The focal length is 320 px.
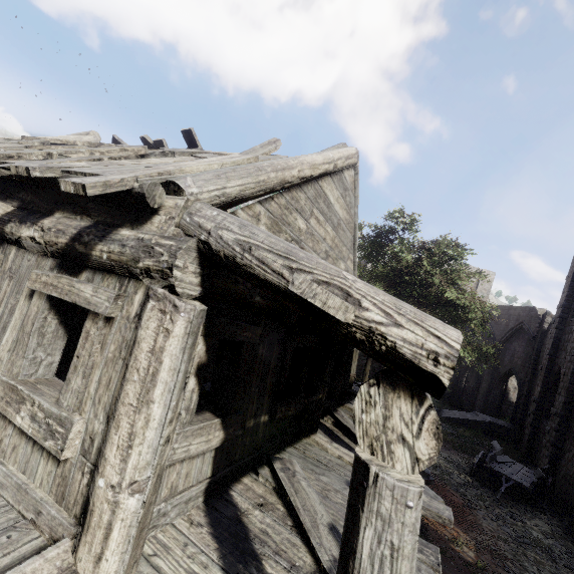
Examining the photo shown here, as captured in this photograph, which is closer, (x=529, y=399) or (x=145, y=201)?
(x=145, y=201)

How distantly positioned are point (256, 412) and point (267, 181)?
3316 mm

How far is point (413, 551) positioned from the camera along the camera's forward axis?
6.10ft

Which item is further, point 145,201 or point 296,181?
point 296,181

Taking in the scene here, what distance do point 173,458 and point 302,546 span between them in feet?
6.18

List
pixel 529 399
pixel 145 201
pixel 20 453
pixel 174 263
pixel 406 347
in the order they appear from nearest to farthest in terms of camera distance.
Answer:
pixel 406 347 < pixel 174 263 < pixel 145 201 < pixel 20 453 < pixel 529 399

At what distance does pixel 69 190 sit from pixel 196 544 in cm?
346

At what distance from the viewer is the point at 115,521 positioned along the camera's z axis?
7.74 feet

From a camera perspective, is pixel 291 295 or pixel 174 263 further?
pixel 174 263

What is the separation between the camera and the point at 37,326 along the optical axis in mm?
3249

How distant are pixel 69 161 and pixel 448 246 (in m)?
18.8

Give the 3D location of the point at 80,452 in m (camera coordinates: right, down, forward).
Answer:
(-1.79, 1.42, 2.73)

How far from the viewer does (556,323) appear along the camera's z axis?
20147 mm

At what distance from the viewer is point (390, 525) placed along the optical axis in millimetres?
1824

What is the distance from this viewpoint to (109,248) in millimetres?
3008

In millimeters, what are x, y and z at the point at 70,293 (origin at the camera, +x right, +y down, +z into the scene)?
(-2096, 58, 3035)

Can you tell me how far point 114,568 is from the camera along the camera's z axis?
2353mm

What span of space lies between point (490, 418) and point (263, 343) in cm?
2594

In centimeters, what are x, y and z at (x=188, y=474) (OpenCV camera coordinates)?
(-109, 205, 352)

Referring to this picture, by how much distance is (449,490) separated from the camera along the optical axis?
11642mm

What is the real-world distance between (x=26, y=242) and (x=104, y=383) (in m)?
2.18

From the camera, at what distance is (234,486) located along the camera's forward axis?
4.27 meters

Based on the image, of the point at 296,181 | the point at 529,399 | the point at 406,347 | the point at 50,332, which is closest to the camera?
the point at 406,347
